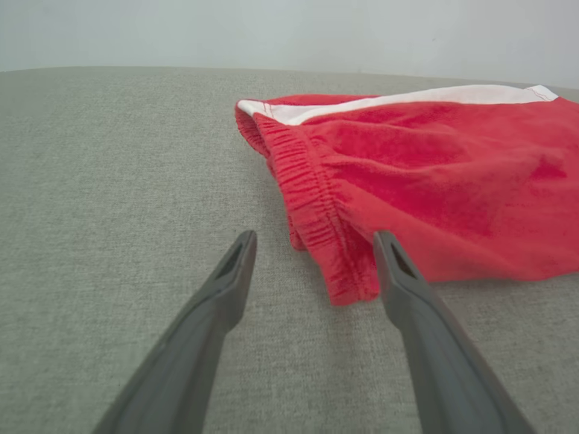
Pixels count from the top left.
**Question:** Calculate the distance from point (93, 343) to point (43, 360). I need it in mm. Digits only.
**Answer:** 19

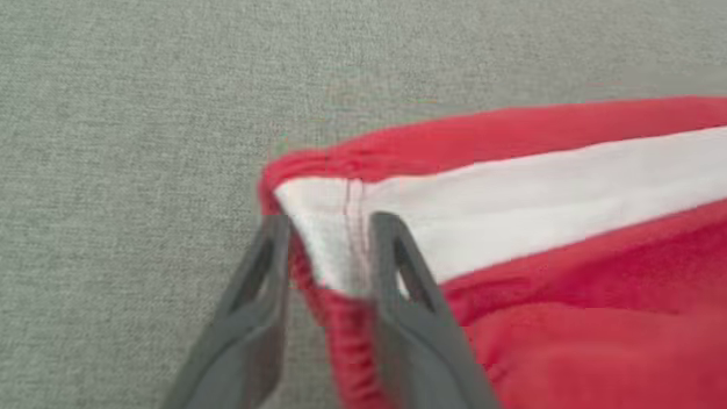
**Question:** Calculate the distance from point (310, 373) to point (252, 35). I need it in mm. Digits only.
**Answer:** 116

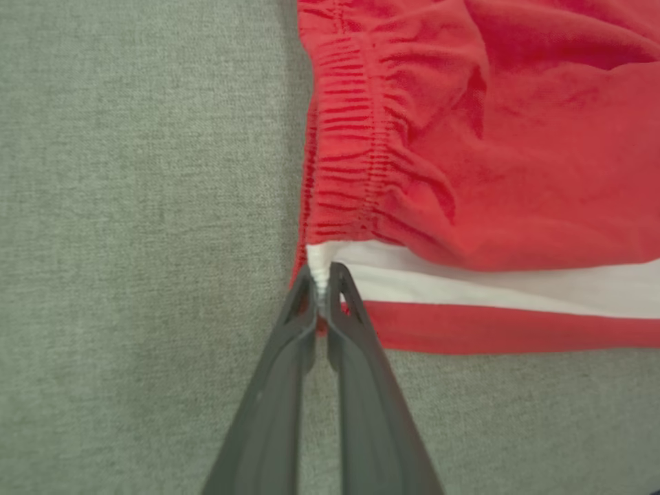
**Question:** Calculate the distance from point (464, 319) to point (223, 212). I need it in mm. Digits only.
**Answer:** 88

